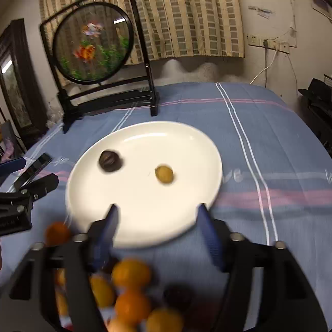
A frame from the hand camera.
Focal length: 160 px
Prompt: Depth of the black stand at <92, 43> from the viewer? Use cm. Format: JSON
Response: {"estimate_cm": 33.4}

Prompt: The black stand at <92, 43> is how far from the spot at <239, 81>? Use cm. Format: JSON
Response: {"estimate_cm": 94.1}

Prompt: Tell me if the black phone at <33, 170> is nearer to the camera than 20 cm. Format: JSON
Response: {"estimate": false}

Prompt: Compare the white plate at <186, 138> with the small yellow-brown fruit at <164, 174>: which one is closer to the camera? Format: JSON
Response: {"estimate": "small yellow-brown fruit"}

